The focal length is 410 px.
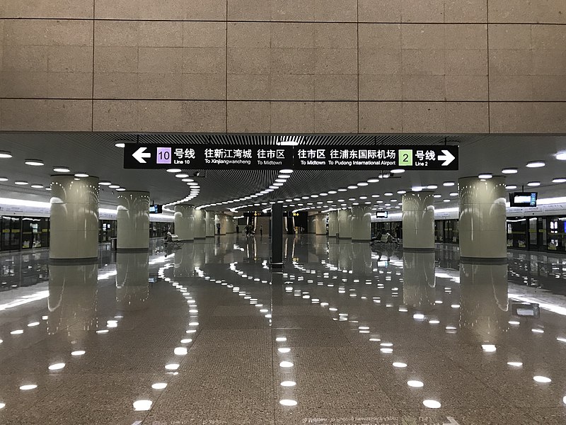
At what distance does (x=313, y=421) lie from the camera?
3914 millimetres

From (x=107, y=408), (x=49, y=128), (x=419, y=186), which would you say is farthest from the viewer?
(x=419, y=186)

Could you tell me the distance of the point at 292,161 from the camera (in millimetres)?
9672

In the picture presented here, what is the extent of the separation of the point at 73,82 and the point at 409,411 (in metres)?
9.35

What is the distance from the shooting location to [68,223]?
20.5 metres

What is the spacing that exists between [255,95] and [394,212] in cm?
5884

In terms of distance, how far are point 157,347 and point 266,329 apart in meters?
1.97

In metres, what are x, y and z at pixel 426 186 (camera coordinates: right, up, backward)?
(9.80, 1.76, -27.75)

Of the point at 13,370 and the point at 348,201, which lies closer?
the point at 13,370

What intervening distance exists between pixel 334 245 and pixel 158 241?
26629mm

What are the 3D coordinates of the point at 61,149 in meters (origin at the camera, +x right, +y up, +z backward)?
(-7.24, 2.07, -13.35)

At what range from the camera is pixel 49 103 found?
30.1 ft

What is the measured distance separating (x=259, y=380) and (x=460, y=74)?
8.30m

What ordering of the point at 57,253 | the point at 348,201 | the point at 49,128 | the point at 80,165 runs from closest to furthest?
the point at 49,128
the point at 80,165
the point at 57,253
the point at 348,201

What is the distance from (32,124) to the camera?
359 inches

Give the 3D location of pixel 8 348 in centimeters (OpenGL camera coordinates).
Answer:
(-417, -207, -621)

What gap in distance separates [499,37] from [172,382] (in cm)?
1004

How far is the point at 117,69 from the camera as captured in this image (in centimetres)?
934

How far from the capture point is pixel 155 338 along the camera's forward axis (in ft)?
22.0

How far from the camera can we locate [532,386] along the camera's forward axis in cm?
477

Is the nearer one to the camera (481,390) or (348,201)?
(481,390)

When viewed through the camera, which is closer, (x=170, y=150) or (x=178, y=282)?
(x=170, y=150)

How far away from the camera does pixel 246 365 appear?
5.41m
